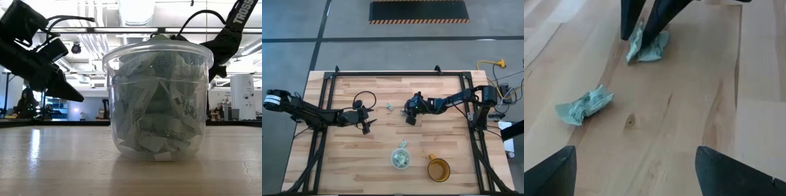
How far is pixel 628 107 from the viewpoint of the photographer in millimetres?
228

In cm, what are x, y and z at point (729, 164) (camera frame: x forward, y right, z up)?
(9.0, 2.5, -2.3)

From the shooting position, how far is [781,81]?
23.8 cm

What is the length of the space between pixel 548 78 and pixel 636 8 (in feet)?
0.41

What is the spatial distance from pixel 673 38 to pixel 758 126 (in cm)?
13.9

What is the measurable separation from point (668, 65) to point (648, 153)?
4.11 inches

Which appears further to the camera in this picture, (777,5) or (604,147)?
(777,5)

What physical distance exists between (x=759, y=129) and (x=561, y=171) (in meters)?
0.17

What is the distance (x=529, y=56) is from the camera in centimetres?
29.5

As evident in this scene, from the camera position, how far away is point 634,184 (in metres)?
0.18

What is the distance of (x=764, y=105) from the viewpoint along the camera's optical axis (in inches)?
8.70

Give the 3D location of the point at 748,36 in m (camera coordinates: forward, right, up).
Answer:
(0.285, 0.096, 0.064)

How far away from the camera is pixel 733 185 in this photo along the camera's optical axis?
8.2 cm

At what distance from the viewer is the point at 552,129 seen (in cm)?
21.5

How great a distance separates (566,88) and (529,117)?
47mm

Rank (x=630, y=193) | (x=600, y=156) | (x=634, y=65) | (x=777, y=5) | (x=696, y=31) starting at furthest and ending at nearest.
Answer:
(x=777, y=5), (x=696, y=31), (x=634, y=65), (x=600, y=156), (x=630, y=193)

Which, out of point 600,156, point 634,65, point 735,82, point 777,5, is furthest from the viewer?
point 777,5

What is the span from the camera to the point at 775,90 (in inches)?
9.09

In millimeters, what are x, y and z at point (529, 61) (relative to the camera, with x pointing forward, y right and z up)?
(289, -154, 46)

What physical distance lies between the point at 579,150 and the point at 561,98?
0.07m

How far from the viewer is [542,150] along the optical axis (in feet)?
0.66

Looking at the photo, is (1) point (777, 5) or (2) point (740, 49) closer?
(2) point (740, 49)
